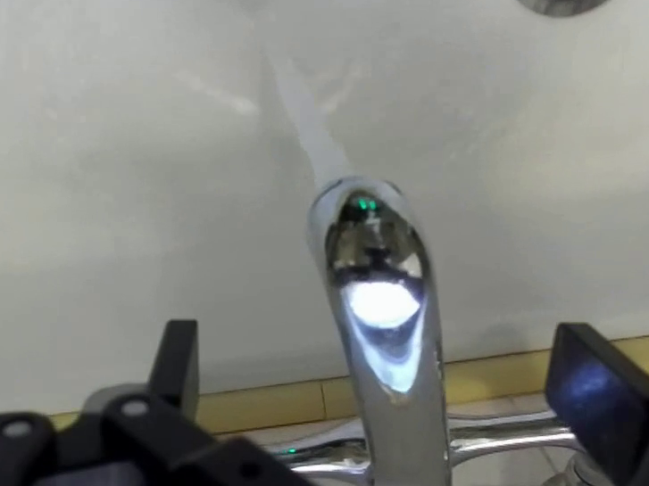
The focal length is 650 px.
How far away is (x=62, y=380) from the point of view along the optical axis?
451 millimetres

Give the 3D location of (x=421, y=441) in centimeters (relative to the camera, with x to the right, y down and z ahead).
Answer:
(3.0, 6.2, 20.4)

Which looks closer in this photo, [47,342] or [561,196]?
[47,342]

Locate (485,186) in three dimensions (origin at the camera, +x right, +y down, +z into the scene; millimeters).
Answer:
(136, -48, 587)

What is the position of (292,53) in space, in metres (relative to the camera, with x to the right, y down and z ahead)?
(-0.026, -0.148, 0.517)

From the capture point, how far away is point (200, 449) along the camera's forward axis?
0.094m

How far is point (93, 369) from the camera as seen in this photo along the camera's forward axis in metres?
0.459

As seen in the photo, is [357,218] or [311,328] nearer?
[357,218]

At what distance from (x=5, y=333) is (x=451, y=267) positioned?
0.360 meters

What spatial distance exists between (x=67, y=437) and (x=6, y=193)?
1.561 feet

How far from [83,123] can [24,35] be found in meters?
0.076

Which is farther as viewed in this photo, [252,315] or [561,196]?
[561,196]

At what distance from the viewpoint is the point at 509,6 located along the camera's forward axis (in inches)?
20.88

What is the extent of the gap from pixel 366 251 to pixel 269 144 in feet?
1.287

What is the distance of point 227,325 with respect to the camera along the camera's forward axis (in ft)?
1.635

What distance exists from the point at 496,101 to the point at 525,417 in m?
0.325

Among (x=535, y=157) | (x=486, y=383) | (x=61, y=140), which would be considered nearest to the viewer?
(x=486, y=383)

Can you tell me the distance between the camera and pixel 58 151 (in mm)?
516

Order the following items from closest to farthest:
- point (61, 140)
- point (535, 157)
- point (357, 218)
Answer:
point (357, 218), point (61, 140), point (535, 157)

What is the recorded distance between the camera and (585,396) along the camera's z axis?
14.9 centimetres

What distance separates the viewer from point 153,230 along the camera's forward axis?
1.830 ft

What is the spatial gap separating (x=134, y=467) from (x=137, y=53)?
0.448 metres

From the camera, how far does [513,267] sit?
54.1 cm
